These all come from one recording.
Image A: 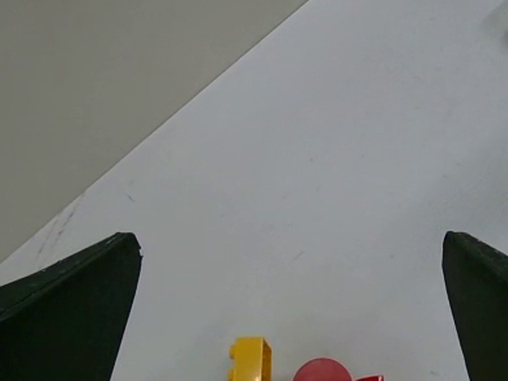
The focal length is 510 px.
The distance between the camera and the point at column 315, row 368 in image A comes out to 0.318m.
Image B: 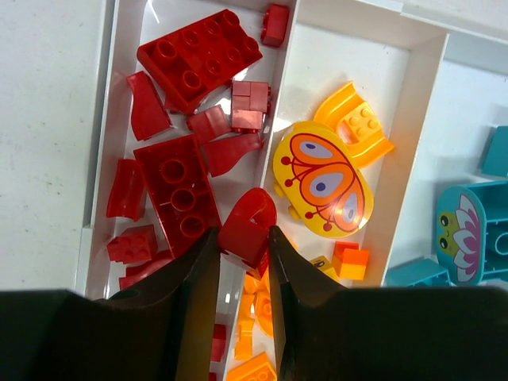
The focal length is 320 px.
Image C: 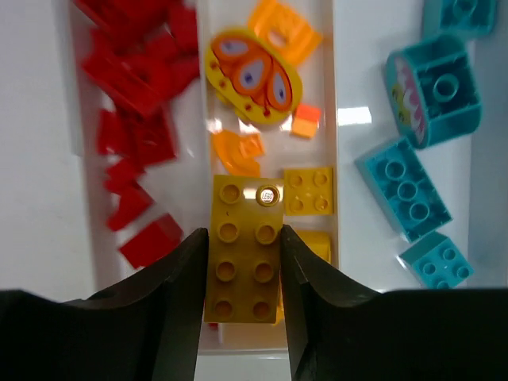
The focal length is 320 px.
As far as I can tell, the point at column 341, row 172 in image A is 0.458m from the camera.
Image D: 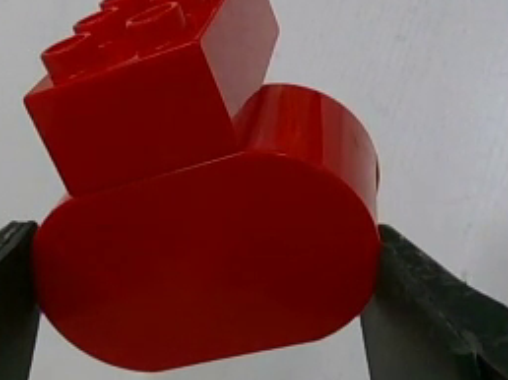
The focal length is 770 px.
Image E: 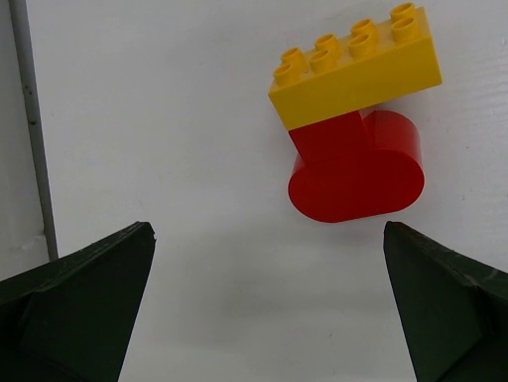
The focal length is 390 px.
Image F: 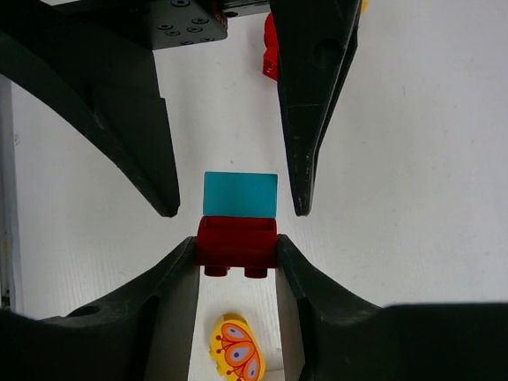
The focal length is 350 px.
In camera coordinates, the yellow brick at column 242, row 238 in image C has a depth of 0.135m.
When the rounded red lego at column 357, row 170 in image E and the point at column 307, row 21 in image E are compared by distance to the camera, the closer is the rounded red lego at column 357, row 170 in image E.
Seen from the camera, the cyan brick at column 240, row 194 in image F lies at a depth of 0.148m.
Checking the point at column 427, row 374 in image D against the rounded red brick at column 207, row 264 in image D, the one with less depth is the point at column 427, row 374 in image D.
